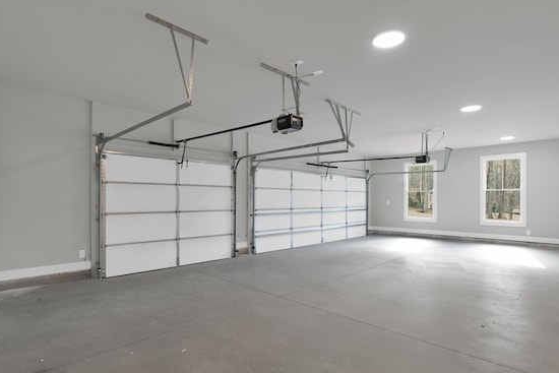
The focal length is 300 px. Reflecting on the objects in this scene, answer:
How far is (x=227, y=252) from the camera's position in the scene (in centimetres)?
646

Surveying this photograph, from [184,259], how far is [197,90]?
3.18 meters

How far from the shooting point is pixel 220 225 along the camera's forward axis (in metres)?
6.36

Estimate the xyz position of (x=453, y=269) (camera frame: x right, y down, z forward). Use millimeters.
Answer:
(3112, 1498, 5478)

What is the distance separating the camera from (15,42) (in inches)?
116

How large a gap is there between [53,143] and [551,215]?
11115mm

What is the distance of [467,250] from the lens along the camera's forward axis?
24.8 ft

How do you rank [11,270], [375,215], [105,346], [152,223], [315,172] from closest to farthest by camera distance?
[105,346]
[11,270]
[152,223]
[315,172]
[375,215]

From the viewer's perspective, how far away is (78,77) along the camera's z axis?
12.6 feet

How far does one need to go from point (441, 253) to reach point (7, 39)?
8261 mm

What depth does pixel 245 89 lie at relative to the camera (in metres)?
4.25

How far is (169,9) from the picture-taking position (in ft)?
7.91

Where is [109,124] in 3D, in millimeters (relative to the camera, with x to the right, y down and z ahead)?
(-2810, -1017, 4922)

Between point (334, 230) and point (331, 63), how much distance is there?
6.62 m

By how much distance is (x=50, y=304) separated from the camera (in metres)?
3.48

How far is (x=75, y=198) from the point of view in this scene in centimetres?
459

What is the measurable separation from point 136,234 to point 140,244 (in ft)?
0.64

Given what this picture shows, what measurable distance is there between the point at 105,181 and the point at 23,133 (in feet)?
3.96

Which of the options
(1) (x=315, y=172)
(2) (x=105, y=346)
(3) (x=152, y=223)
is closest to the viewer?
(2) (x=105, y=346)

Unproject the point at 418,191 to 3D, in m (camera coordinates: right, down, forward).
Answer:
(4.69, 0.18, 10.39)

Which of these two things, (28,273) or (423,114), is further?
(423,114)

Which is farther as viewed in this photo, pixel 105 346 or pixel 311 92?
pixel 311 92

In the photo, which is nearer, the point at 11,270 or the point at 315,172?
the point at 11,270
